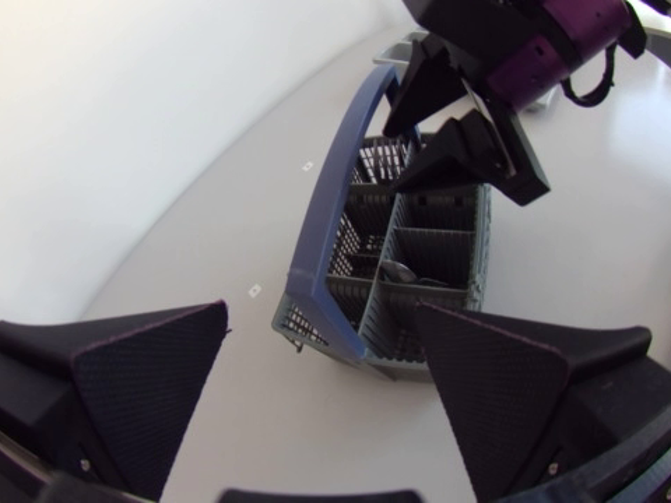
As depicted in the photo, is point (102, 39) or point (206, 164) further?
point (206, 164)

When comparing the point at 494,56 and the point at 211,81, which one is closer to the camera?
the point at 494,56

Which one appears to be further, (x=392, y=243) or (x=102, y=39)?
(x=102, y=39)

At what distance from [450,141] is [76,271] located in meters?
0.778

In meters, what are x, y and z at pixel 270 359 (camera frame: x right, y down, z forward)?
(-0.078, 0.133, 0.366)

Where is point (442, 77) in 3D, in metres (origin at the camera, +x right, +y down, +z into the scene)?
(0.080, -0.125, 0.196)

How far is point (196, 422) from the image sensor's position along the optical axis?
351 millimetres

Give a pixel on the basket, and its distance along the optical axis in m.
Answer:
(390,280), 0.248 m

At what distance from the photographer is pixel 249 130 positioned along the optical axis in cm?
69.4

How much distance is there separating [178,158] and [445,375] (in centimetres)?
70.4

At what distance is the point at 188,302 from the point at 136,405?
463 millimetres

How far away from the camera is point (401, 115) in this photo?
8.97 inches

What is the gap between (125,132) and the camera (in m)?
0.512

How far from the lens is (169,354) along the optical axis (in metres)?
0.068

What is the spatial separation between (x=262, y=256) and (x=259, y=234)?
4.6 centimetres

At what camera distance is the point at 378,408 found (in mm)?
293

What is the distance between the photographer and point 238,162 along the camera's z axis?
2.082 ft

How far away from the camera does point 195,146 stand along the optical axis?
639 millimetres
